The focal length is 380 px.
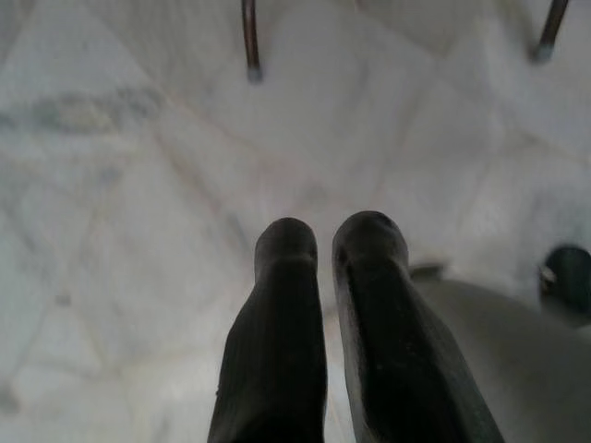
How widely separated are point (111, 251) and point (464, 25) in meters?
0.679

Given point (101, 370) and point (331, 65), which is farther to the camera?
point (101, 370)

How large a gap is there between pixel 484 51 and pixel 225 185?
447mm

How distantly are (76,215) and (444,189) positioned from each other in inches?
24.28

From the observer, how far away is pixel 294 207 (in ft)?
1.981

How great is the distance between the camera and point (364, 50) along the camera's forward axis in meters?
0.584

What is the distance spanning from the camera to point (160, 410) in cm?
64.5

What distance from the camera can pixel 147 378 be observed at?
0.647 metres

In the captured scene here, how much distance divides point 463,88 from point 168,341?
624 millimetres

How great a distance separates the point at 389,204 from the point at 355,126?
0.429 ft

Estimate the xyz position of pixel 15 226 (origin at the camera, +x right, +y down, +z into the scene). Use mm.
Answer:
(-506, 10, 670)

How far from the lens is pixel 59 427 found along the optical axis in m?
0.664

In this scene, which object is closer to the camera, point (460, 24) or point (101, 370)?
point (460, 24)

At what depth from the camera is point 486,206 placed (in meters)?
0.565

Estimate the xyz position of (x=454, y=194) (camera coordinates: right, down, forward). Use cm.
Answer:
(23.7, -4.1, 57.1)

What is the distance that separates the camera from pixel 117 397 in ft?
2.143

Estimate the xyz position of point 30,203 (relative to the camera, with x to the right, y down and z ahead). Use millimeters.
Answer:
(-474, -31, 665)

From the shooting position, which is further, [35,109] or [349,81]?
[35,109]

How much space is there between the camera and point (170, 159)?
62.8 cm

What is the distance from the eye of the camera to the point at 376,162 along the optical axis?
1.917ft

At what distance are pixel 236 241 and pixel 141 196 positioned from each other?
18.2 cm
